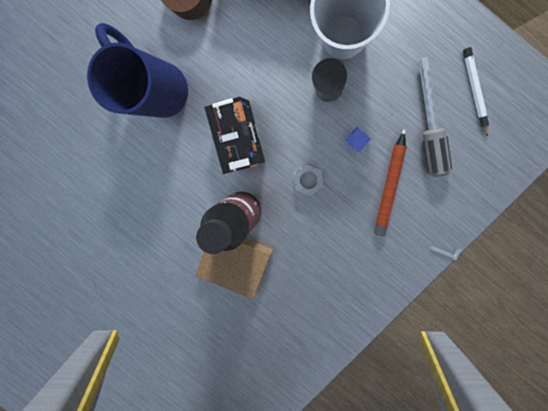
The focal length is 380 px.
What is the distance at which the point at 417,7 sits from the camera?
0.406m

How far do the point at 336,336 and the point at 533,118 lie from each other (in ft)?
1.102

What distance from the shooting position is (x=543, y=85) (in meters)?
0.404

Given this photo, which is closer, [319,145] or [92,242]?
[319,145]

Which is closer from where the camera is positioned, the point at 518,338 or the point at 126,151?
the point at 126,151

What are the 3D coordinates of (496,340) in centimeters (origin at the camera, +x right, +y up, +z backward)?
(75.4, -45.8, -129.9)

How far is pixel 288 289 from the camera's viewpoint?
484 millimetres

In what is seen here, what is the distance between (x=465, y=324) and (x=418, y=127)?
43.98 inches

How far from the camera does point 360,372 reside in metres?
1.388

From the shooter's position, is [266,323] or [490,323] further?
[490,323]

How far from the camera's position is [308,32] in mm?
426

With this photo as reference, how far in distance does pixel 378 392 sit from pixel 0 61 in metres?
1.448

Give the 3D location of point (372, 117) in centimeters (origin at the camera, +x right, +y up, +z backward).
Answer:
(11.2, 9.9, -43.3)

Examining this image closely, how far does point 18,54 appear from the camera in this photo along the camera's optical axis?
0.476 meters

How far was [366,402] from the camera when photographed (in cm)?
140.7

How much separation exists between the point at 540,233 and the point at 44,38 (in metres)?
1.385

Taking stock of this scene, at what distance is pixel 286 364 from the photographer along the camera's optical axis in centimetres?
50.4
